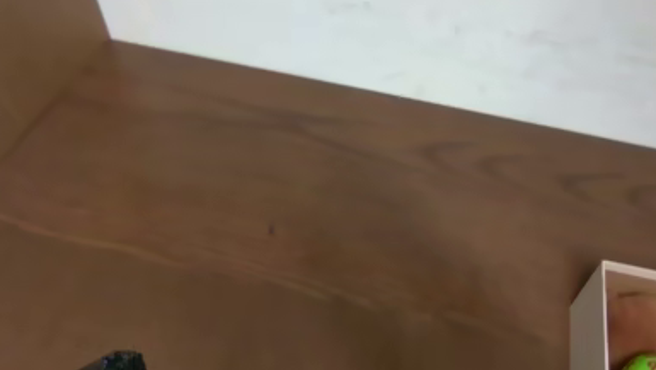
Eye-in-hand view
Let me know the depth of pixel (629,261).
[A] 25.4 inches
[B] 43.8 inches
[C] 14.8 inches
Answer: [A]
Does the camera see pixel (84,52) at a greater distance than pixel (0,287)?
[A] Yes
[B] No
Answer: [A]
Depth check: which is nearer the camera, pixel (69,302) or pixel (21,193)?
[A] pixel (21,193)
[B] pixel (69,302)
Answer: [B]
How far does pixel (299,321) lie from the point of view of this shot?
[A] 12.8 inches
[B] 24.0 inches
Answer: [B]
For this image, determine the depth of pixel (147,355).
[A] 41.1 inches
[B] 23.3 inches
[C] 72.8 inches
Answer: [B]
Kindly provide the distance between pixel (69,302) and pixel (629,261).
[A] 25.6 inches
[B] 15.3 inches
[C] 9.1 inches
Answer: [A]
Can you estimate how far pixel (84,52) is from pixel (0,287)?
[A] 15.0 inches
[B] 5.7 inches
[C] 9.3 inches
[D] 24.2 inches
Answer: [A]
